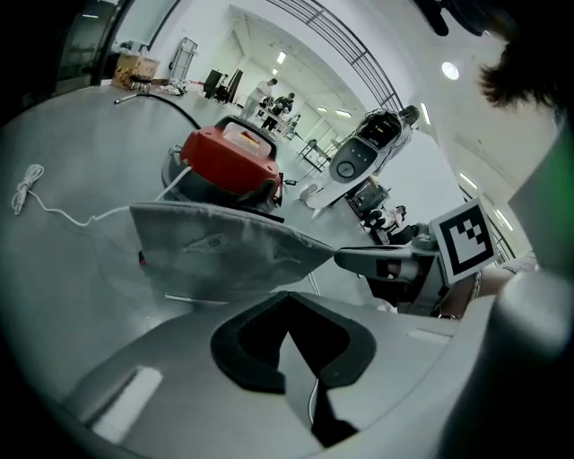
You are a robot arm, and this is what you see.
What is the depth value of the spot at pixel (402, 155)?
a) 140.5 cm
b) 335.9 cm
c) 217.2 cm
b)

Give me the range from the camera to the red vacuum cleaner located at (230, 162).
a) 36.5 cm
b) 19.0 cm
b)

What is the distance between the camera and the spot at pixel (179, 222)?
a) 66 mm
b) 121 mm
b)

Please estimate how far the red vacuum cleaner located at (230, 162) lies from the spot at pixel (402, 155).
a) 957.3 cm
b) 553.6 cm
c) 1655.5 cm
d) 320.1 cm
b)

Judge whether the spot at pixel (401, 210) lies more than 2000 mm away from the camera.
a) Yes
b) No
a)

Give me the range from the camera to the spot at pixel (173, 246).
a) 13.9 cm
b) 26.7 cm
a)

